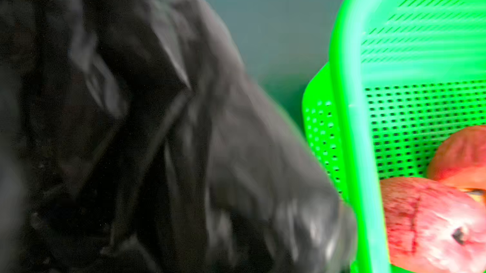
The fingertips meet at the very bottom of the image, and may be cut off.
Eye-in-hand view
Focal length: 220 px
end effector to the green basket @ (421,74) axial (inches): 6
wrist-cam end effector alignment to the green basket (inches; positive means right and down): 8, -2
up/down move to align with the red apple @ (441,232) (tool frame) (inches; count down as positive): 1
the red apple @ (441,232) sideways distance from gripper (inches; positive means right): 6
